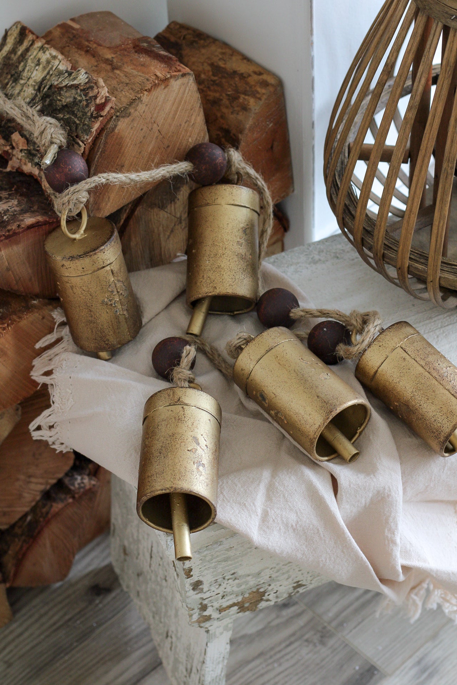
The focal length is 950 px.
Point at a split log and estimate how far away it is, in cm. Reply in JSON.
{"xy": [137, 101], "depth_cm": 70.3}
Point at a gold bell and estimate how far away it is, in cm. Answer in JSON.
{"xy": [179, 464], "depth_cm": 59.3}
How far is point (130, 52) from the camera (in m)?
0.747
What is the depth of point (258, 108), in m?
0.798
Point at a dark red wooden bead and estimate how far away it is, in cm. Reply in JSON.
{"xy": [66, 171], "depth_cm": 66.4}
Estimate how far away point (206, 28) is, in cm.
85.6
